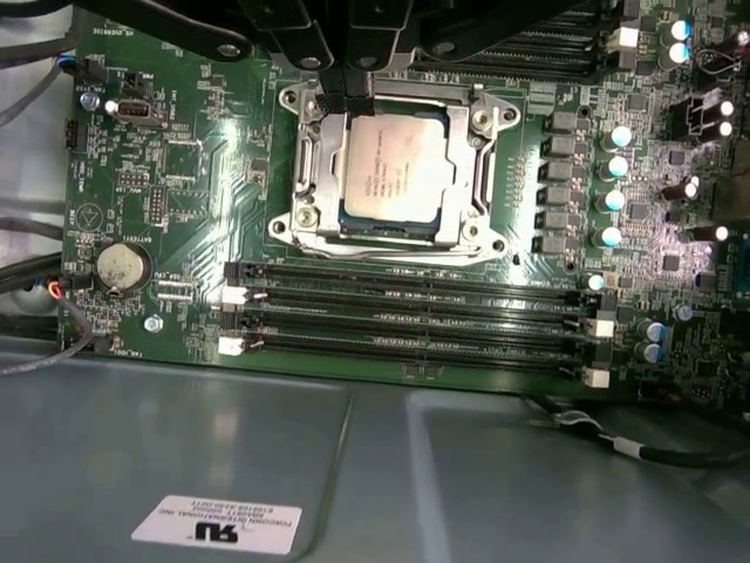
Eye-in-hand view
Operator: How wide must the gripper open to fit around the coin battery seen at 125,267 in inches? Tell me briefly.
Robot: The physical width of the coin battery seen at 125,267 comes out to 0.9in.
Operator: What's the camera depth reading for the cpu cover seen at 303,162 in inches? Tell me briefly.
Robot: From the viewpoint of this photo, the cpu cover seen at 303,162 is 7.6in away.
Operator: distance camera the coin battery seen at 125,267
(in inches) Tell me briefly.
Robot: The coin battery seen at 125,267 sits 7.7in from the camera.
